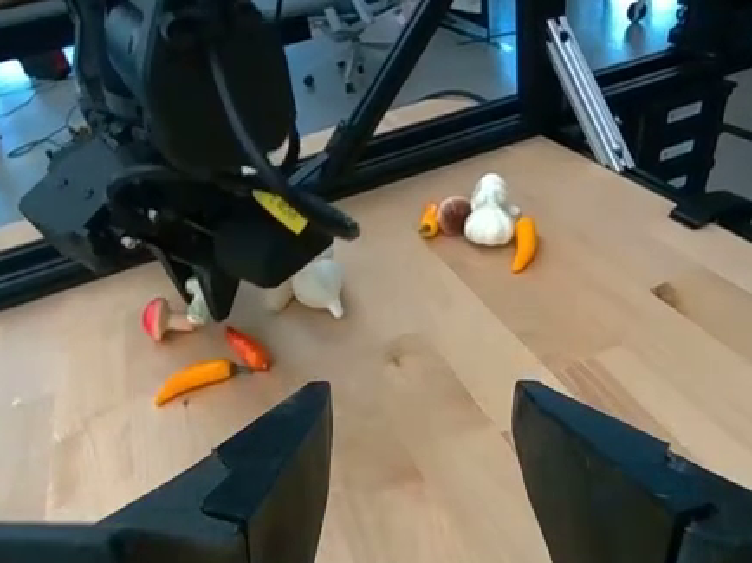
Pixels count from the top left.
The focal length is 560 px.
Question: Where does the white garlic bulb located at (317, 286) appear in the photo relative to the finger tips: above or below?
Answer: Above.

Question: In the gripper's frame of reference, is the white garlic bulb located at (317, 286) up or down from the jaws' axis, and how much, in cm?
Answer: 5.5 centimeters down.

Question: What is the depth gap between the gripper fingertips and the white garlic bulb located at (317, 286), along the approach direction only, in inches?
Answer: 10.5 inches.

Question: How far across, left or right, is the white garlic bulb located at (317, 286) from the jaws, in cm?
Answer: 5.1 centimeters left.

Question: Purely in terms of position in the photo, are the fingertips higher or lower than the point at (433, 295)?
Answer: Lower.

